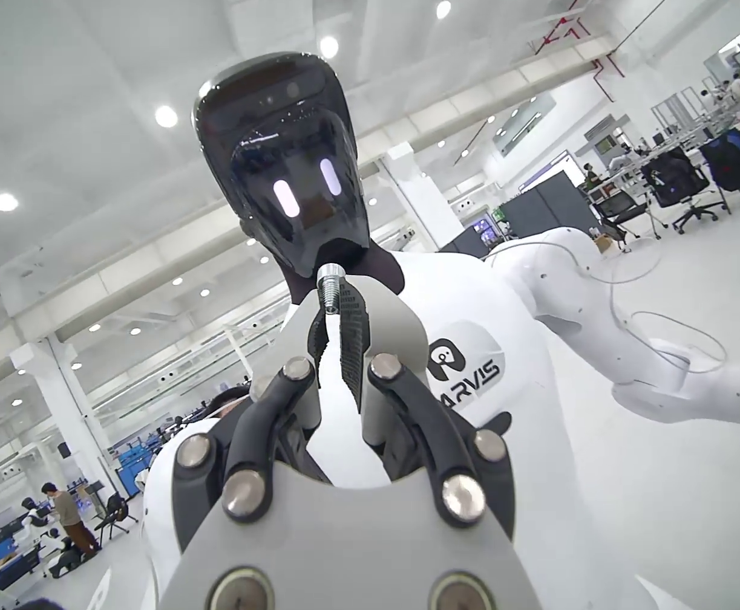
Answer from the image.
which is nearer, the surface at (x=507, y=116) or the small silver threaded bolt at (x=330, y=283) the small silver threaded bolt at (x=330, y=283)
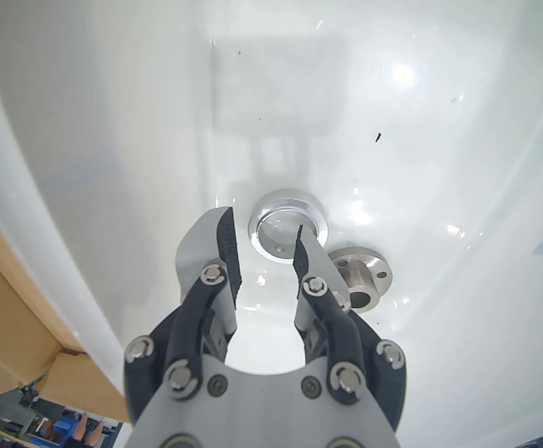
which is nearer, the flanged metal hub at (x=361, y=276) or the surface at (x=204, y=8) the surface at (x=204, y=8)
